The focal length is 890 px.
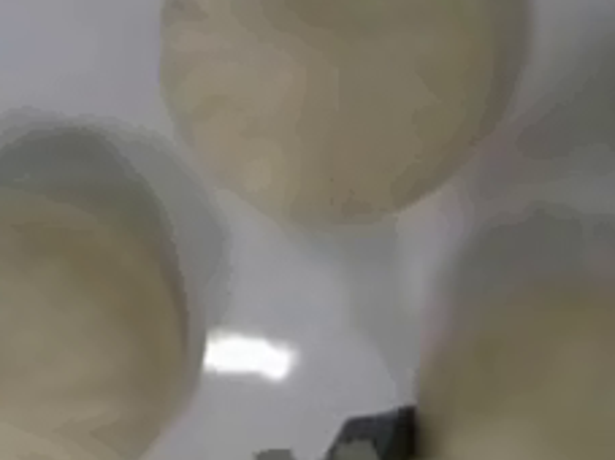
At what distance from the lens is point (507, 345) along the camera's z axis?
0.737ft

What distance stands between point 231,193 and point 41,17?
6.4 centimetres

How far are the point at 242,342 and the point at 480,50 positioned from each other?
100 millimetres

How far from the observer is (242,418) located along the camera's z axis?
251 mm

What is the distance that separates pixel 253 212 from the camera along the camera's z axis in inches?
9.60

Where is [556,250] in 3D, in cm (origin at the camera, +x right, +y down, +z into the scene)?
(6.7, 0.6, 23.1)

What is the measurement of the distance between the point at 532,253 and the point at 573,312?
0.066 feet

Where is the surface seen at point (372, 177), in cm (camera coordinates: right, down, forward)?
(1.7, -1.3, 21.9)

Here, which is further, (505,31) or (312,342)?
(312,342)

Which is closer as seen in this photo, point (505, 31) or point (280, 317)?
point (505, 31)

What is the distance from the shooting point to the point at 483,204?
233 millimetres

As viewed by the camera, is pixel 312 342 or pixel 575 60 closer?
pixel 575 60

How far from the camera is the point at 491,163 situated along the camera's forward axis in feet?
0.760

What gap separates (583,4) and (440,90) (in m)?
0.044

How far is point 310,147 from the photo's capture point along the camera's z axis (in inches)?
8.68

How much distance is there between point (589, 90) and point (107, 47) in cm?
12.4

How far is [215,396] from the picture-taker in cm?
25.1

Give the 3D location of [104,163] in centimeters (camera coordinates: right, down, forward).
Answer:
(-5.0, -1.7, 24.8)

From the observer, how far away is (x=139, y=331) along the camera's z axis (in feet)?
0.773

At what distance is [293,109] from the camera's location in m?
0.219
